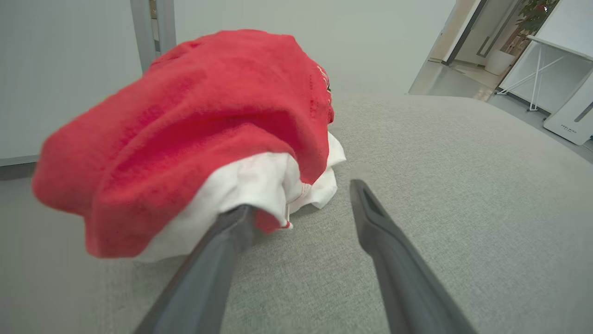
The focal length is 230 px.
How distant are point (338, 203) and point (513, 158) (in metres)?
0.422

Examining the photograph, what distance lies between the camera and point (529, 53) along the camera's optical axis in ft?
8.245

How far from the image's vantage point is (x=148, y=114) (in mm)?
86

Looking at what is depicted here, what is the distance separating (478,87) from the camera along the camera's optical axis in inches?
115.46

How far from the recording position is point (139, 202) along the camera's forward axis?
80 millimetres

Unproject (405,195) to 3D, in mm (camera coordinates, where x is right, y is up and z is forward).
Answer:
(126, -33, 262)

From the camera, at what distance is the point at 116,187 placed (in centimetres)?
8.0

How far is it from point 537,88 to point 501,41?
4.618ft

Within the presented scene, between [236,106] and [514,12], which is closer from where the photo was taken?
[236,106]

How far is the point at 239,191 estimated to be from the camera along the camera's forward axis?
0.292 ft

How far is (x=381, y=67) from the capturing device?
0.849 m

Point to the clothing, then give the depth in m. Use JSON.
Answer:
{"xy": [185, 130], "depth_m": 0.089}

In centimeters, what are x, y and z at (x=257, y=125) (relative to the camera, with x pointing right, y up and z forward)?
(-1.8, 1.9, 10.5)

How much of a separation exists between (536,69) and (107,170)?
392.4 cm

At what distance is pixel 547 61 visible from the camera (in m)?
2.384

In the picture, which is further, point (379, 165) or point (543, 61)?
point (543, 61)

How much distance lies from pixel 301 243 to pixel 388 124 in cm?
29.8

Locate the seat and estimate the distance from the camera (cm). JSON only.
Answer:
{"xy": [439, 185], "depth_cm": 29.3}

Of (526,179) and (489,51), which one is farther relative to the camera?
(489,51)
